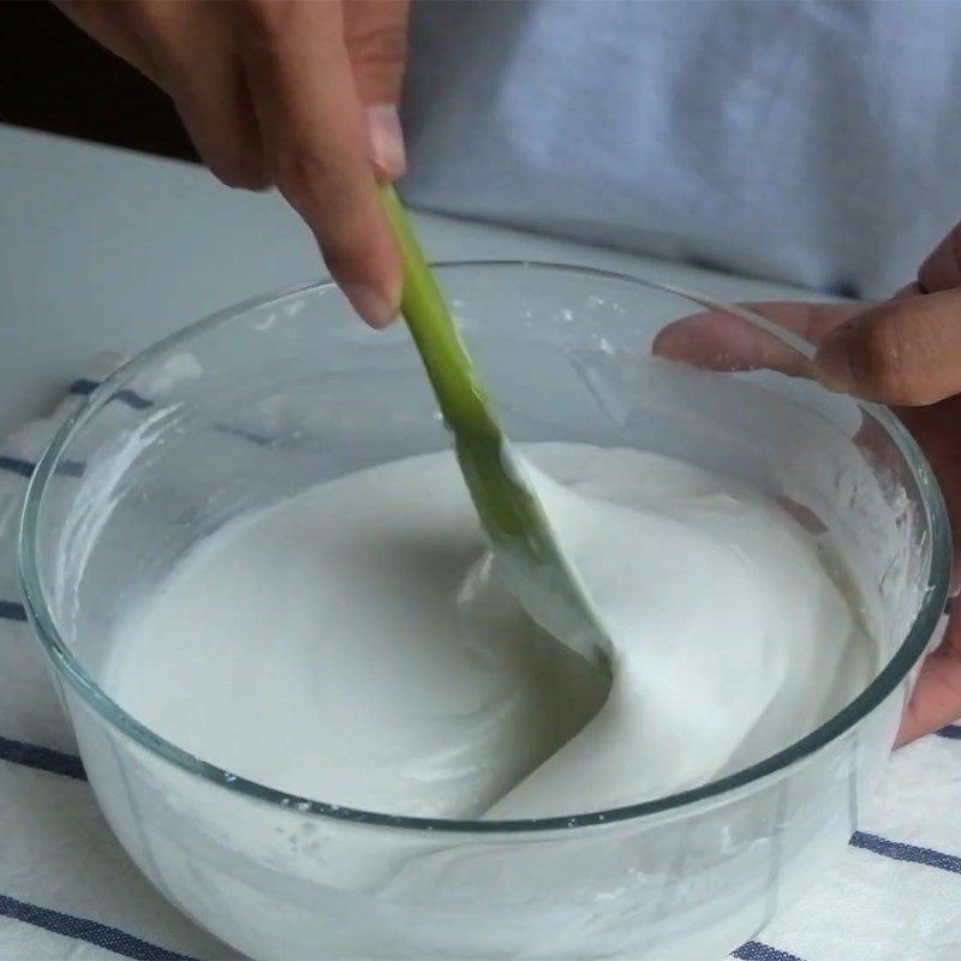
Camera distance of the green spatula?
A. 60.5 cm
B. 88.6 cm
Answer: A.
